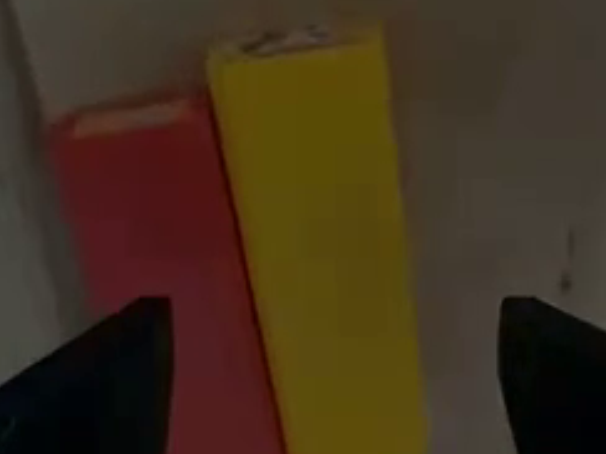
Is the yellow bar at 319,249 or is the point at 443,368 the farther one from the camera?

The point at 443,368.

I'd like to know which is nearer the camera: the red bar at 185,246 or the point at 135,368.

The point at 135,368.

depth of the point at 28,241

About 137mm.

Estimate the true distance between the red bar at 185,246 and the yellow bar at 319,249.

About 21mm.

